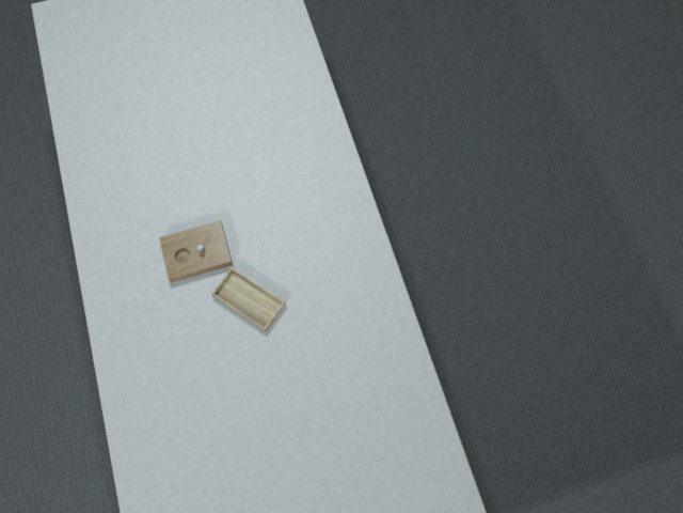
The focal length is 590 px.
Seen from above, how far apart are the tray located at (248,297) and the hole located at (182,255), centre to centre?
About 137 millimetres
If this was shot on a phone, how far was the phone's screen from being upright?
About 71°
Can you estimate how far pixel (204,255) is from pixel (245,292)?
About 96 millimetres
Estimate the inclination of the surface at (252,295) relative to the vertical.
About 90°
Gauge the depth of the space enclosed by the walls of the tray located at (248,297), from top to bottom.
About 11 millimetres
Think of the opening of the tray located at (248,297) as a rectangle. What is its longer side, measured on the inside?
About 106 millimetres
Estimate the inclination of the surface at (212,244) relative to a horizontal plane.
About 0°
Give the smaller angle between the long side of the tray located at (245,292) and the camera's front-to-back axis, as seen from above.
About 56°
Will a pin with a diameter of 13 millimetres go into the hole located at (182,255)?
Yes
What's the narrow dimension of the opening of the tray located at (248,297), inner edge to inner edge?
About 51 millimetres
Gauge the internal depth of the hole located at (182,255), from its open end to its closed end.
About 8 millimetres
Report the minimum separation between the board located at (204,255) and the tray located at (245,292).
About 8 millimetres
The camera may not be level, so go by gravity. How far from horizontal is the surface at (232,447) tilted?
About 0°
